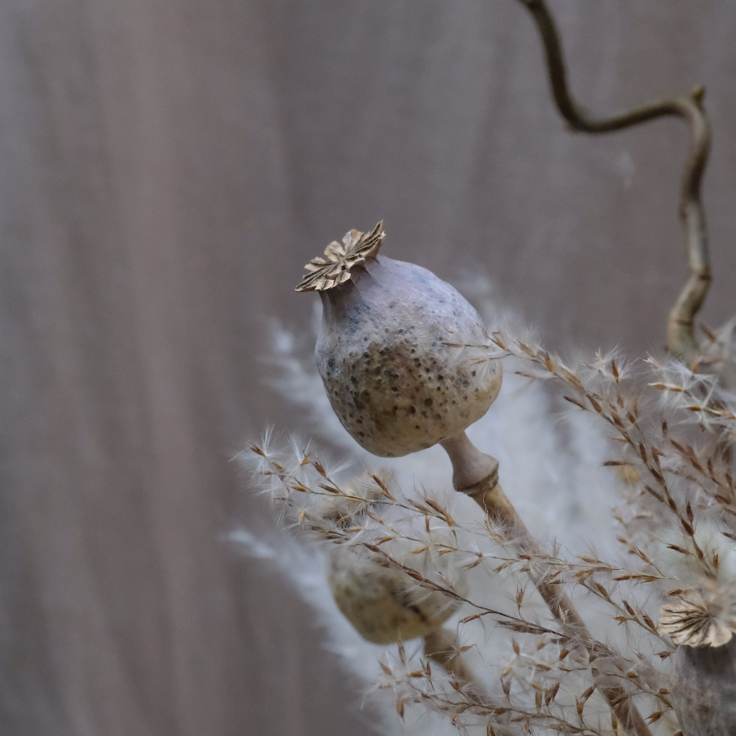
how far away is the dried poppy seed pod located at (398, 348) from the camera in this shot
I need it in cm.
about 20.8 centimeters
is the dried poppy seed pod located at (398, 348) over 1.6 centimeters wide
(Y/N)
Y
